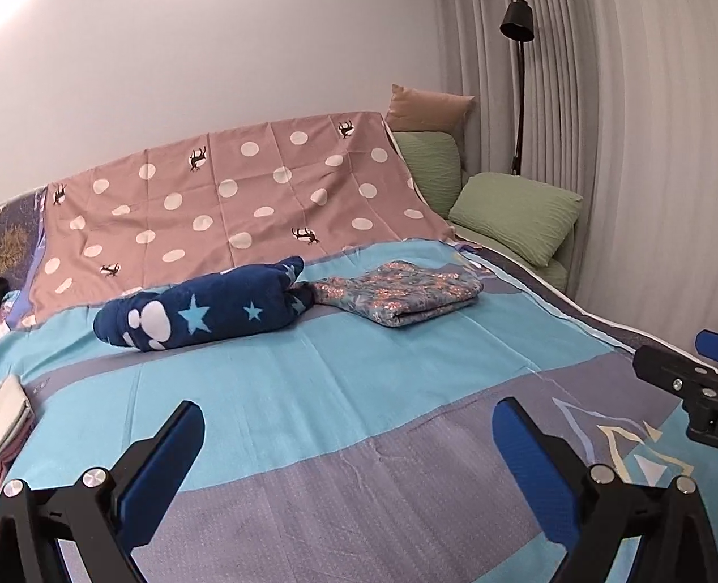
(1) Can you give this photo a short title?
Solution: Bed with folded blankets
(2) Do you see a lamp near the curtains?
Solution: Yes, a black one.
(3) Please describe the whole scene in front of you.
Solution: A bed with a blue and grey striped cover fills most of the view, with a rolled navy blanket and a folded patterned cloth lying on it. A pink cloth with white dots is draped at the back, and cushions, a black lamp and pale curtains are on the right. Parts of black grippers with blue pads show at the edges of the view.
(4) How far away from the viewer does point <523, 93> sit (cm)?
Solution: 114.6 centimeters
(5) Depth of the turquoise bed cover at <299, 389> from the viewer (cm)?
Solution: 37.2 centimeters
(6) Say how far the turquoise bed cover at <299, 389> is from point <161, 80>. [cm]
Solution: 136.0 centimeters
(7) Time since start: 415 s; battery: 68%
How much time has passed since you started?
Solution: 415 s
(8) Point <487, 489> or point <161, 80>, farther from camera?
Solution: point <161, 80>
